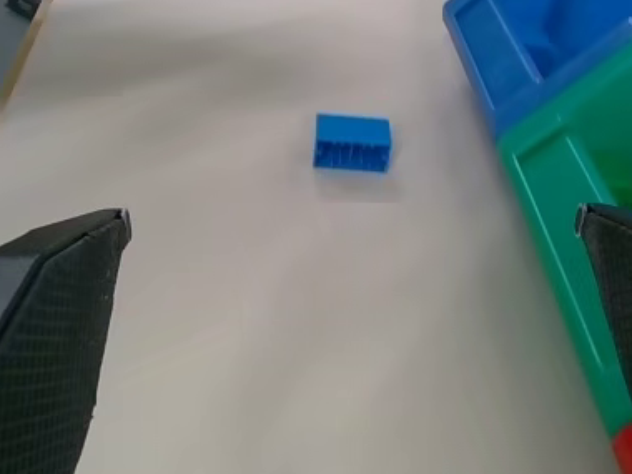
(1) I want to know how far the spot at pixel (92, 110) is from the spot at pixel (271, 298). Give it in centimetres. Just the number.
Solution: 13.5
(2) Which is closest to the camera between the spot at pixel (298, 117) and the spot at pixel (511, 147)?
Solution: spot at pixel (511, 147)
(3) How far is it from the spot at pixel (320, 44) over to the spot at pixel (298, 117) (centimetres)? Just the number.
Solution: 7.3
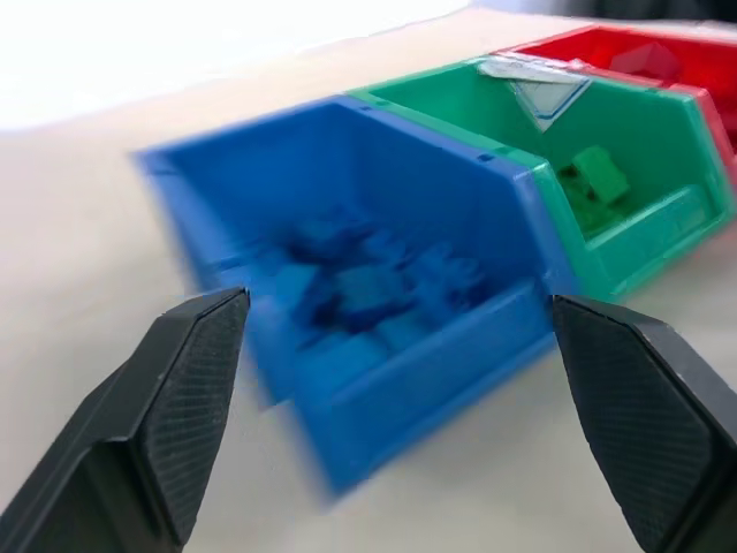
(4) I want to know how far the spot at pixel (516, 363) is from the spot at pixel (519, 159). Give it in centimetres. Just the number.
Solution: 7.9
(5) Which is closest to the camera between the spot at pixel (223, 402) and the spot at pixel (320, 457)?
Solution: spot at pixel (223, 402)
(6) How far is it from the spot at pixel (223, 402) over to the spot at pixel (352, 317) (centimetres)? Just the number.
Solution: 12.3
